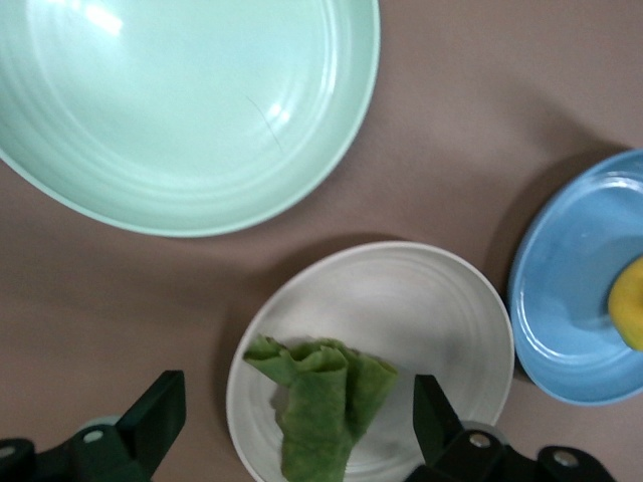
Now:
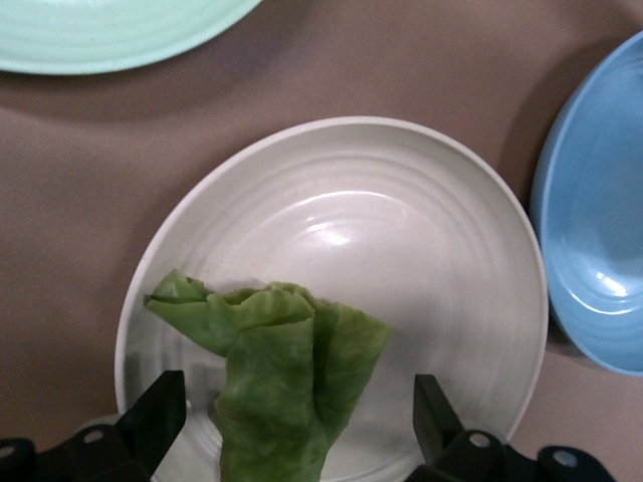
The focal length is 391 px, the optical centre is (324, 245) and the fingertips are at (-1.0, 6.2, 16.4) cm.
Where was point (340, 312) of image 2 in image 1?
[364, 362]
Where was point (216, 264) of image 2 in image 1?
[284, 327]
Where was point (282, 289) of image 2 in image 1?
[327, 346]
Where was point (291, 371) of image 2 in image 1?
[331, 400]
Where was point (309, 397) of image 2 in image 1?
[342, 416]
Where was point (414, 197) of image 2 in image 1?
[421, 279]
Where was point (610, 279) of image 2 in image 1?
[569, 333]
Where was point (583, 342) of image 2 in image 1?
[539, 382]
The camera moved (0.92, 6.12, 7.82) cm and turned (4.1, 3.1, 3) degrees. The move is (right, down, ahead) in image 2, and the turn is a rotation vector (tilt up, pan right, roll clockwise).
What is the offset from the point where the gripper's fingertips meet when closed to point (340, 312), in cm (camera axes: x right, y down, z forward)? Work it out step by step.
Same point in image 1: (364, 362)
Lens distortion: small
Without the rotation = (364, 362) rotated by (-4.1, -3.1, -3) degrees = (350, 391)
Parallax in y = 391 − 312 = 79 px
Pixels from centre = 391 − 245 = 146 px
Depth = (focal length × move down − pixels from centre × move ahead) / parallax = (391 × 6.12 − 146 × 7.82) / 79 = (2392.92 − 1141.72) / 79 = 1251.2 / 79 = 15.8 cm
Right of the camera = (x − centre x) × depth / focal length = (340 − 324) × 15.8 / 391 = 0.6 cm
Down from the camera = (y − centre y) × depth / focal length = (312 − 245) × 15.8 / 391 = 2.7 cm
Offset = (right, down, depth) − fingertips = (0.6, 2.7, 15.8) − (-1.0, 6.2, 16.4) = (1.6, -3.5, -0.6) cm
If I closed now, would that point be between the fingertips? no
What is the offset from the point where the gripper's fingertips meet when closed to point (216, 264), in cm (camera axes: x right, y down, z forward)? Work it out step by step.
Same point in image 1: (284, 327)
Lens distortion: small
Without the rotation = (284, 327) rotated by (-4.1, -3.1, -3) degrees = (267, 360)
Parallax in y = 360 − 264 = 96 px
Pixels from centre = 360 − 245 = 115 px
Depth = (focal length × move down − pixels from centre × move ahead) / parallax = (391 × 6.12 − 115 × 7.82) / 96 = (2392.92 − 899.3) / 96 = 1493.62 / 96 = 15.6 cm
Right of the camera = (x − centre x) × depth / focal length = (216 − 324) × 15.6 / 391 = -4.3 cm
Down from the camera = (y − centre y) × depth / focal length = (264 − 245) × 15.6 / 391 = 0.8 cm
Offset = (right, down, depth) − fingertips = (-4.3, 0.8, 15.6) − (-1.0, 6.2, 16.4) = (-3.3, -5.4, -0.8) cm
If I closed now, would that point be between the fingertips? no
